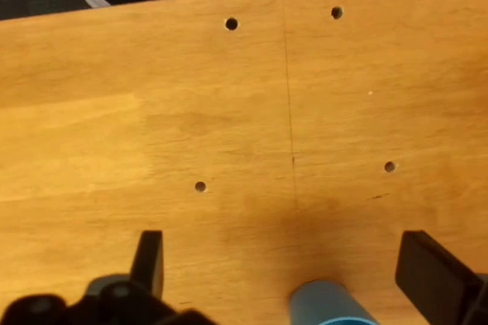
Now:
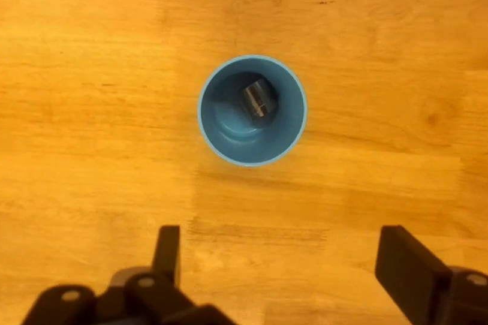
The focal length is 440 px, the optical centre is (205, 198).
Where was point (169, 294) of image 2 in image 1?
on the gripper
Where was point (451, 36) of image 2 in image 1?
out of view
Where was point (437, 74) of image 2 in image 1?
out of view
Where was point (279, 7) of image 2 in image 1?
[335, 210]
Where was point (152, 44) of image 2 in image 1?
[219, 262]
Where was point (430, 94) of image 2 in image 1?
out of view
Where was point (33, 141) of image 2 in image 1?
out of view
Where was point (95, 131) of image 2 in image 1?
out of view
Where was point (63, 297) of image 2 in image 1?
on the gripper
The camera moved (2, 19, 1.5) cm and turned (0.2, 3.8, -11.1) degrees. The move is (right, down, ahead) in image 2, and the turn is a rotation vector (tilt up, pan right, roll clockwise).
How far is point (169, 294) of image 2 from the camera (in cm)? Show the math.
In image 1: it moves with the camera, so can't triangulate
Estimated depth ~ 10.8 cm
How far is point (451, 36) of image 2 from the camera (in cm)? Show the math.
In image 1: out of view, so can't triangulate
Estimated depth ~ 37.1 cm
